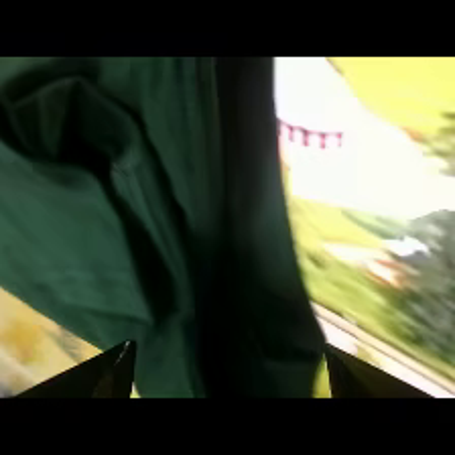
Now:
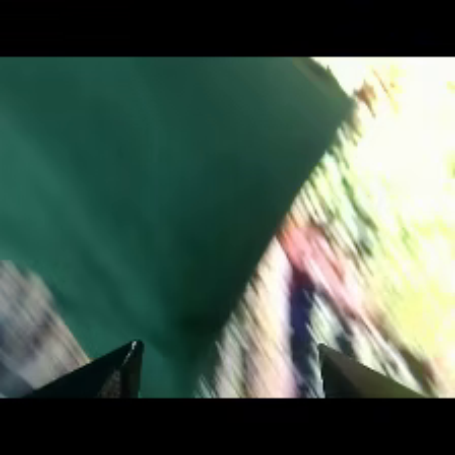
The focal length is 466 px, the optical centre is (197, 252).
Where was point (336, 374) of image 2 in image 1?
on the gripper
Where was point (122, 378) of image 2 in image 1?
on the gripper
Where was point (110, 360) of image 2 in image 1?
on the gripper
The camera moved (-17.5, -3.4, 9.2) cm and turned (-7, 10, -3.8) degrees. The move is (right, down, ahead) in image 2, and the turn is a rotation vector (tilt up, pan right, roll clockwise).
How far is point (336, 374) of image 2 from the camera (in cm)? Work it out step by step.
In image 1: it moves with the camera, so can't triangulate
Depth ~ 16.8 cm
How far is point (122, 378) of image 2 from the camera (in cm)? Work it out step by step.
In image 1: it moves with the camera, so can't triangulate
Depth ~ 16.8 cm
